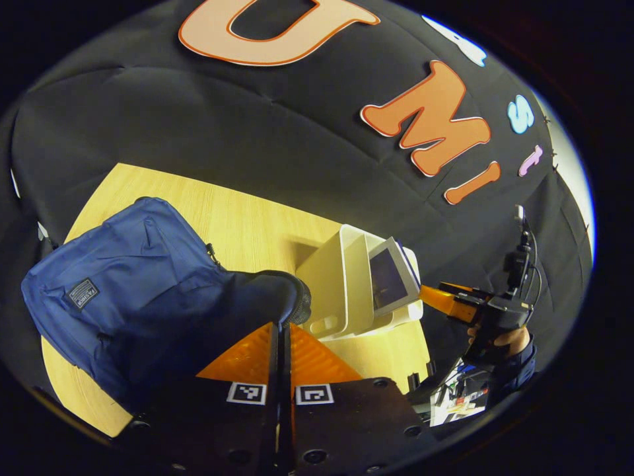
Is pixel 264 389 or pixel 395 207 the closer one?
pixel 264 389

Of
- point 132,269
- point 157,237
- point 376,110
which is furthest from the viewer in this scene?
point 376,110

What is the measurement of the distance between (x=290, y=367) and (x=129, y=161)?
608 millimetres

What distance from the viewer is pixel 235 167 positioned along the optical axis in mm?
478

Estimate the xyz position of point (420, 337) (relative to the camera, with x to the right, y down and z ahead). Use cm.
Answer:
(43.0, 42.8, 67.8)

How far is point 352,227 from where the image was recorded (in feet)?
1.49

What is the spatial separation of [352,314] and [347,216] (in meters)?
0.44

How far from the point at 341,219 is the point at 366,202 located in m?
0.13

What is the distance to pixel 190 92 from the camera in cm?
25.9

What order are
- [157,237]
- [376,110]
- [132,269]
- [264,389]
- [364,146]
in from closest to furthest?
[264,389]
[132,269]
[157,237]
[376,110]
[364,146]

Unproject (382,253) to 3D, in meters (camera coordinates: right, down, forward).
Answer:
(0.150, 0.038, 0.463)

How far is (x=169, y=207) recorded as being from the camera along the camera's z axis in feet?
0.94

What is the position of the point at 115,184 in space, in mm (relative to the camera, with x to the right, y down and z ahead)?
(-481, -159, 325)

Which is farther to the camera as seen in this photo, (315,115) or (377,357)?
(377,357)

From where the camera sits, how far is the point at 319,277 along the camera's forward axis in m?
0.44

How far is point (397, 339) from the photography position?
0.59 metres

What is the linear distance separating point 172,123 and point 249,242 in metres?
0.37

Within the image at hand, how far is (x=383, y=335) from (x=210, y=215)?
0.62m

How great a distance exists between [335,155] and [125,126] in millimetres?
515

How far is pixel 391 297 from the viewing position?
0.40 meters

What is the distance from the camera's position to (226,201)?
0.52m

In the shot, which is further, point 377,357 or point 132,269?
point 377,357

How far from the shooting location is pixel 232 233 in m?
0.47
